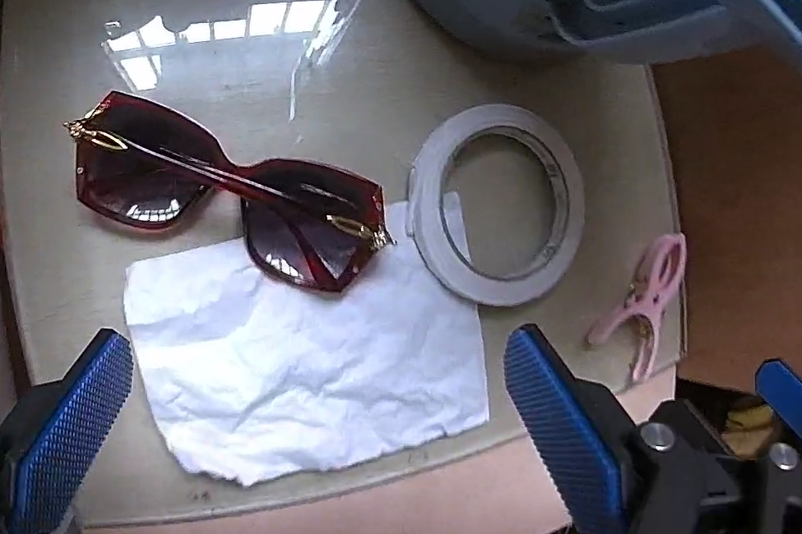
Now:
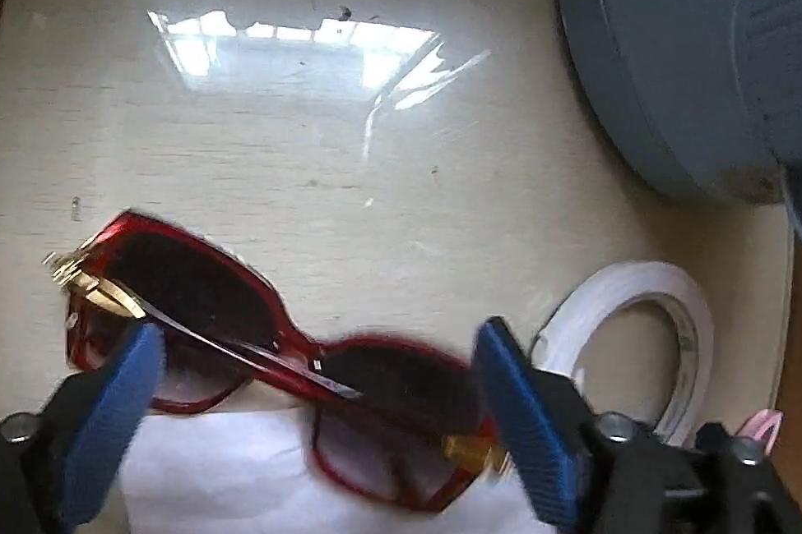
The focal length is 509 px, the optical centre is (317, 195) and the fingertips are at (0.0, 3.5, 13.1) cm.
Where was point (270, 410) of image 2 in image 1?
[225, 240]
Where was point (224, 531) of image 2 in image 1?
[207, 349]
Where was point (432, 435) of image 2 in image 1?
[326, 216]
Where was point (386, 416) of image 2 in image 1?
[290, 202]
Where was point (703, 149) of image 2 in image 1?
[495, 8]
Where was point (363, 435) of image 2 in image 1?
[278, 222]
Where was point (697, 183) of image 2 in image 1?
[505, 36]
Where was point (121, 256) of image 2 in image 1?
[110, 120]
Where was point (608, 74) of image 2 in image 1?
out of view
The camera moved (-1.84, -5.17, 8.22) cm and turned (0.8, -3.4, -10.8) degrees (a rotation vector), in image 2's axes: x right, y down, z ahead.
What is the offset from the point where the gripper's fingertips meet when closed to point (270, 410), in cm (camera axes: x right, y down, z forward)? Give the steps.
Same point in image 1: (225, 240)
Lens distortion: small
With the camera's turn undone = (225, 240) rotated by (-0.8, 3.4, 10.8) degrees = (248, 232)
Disparity in y = 232 - 410 = -178 px
Pixels from centre = 232 - 195 = 37 px
Depth = (focal length * move down - pixels from centre * move ahead) / disparity = (509 * (-5.17) - 37 * 8.22) / (-178) = (-2631.53 - 304.14) / (-178) = -2935.67 / (-178) = 16.5 cm
Right of the camera ≈ -1.6 cm
Down from the camera ≈ 7.5 cm
From the fingertips = (right, down, depth) - fingertips = (-1.6, 7.5, 16.5) - (0.0, 3.5, 13.1) = (-1.6, 4.0, 3.4) cm
Is that point where the fingertips would close? no
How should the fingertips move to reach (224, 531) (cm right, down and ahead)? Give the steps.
Same point in image 1: (207, 349)
Lens distortion: too large to triangulate
Depth ≈ 14.9 cm
Right of the camera ≈ -3.3 cm
Down from the camera ≈ 11.9 cm
From the fingertips = (right, down, depth) - fingertips = (-3.3, 11.9, 14.9) - (0.0, 3.5, 13.1) = (-3.3, 8.4, 1.8) cm
Is that point where the fingertips would close? no
